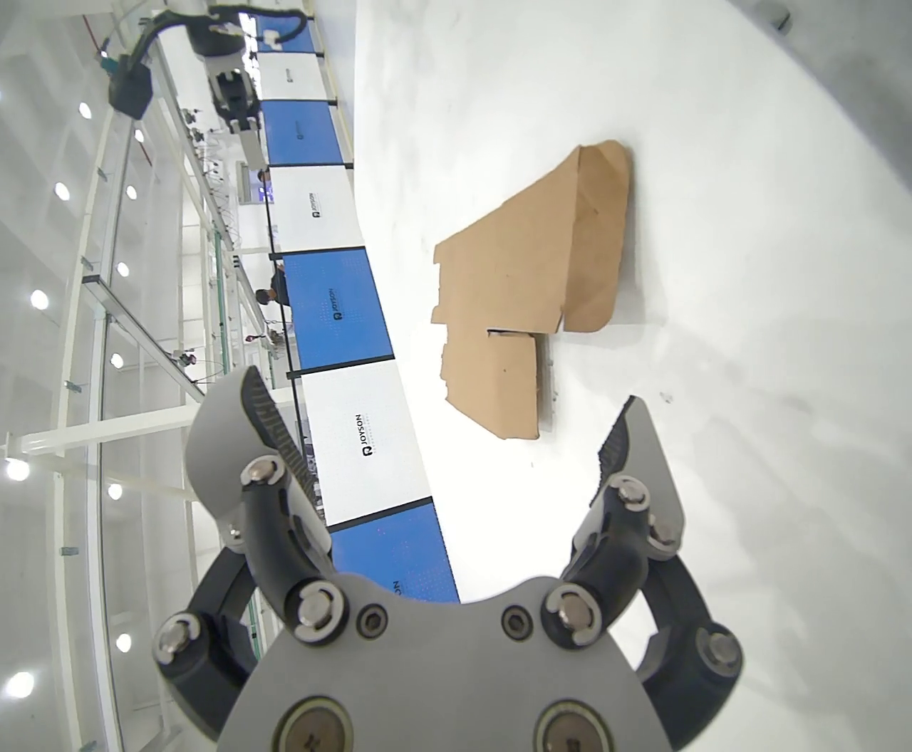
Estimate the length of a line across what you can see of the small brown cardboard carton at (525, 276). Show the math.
True span ≈ 15.4 cm
Edges: (508, 437), (536, 181)
Span in pixels = √((536 - 508)² + (437 - 181)²) = 258 px
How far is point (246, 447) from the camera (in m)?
0.09
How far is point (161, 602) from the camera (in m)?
4.22
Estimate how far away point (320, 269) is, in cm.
348.6
